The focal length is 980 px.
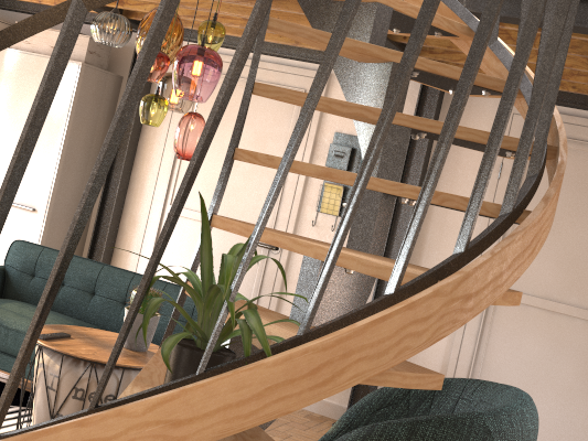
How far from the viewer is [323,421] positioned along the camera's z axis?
6.55 m

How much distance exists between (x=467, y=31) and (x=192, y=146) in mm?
1407

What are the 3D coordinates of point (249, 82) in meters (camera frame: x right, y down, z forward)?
(-0.15, -0.46, 3.22)

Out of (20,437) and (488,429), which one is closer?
(20,437)

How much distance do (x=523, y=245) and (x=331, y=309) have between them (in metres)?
0.58

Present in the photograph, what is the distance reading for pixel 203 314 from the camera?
2.36 meters

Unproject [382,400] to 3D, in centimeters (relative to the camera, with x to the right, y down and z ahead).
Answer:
(35, 71, 390)

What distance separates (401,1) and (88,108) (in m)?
3.98

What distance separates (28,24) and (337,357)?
1051 mm

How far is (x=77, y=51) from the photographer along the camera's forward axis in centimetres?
701

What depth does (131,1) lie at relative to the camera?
639cm

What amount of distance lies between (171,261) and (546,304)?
2679 mm

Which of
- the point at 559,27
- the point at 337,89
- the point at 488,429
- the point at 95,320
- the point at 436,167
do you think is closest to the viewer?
the point at 436,167

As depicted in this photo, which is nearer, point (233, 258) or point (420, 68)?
point (233, 258)

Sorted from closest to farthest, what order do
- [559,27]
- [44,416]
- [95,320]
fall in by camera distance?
[559,27], [44,416], [95,320]

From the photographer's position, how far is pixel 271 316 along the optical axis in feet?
9.18

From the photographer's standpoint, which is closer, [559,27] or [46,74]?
[46,74]

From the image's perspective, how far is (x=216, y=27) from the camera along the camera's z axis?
445cm

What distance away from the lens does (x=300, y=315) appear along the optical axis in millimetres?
2811

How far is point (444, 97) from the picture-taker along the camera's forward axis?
21.4 ft

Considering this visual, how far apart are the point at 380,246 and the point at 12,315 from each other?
292cm

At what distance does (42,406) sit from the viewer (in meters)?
4.09

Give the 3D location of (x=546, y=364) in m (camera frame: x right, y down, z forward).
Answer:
(1.58, 0.90, 6.21)
